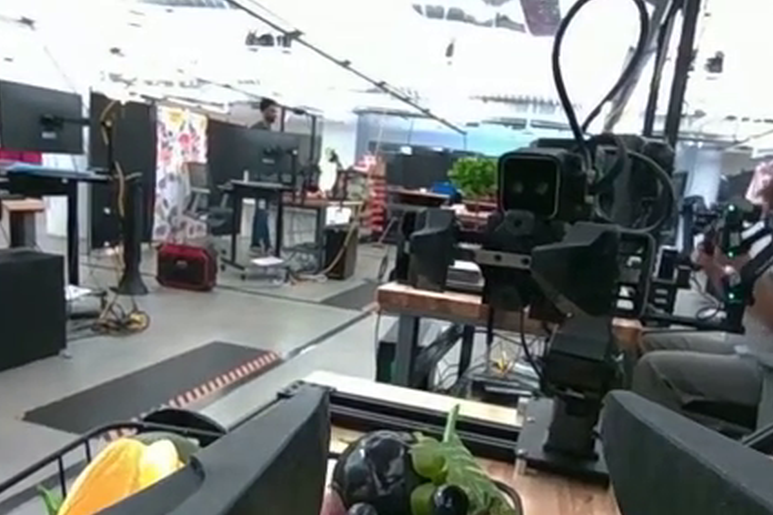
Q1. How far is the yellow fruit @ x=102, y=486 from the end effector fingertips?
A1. 0.235 m

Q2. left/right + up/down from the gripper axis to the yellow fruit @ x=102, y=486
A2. left by 0.160 m, down by 0.112 m

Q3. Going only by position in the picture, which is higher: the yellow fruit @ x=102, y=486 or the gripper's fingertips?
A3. the gripper's fingertips

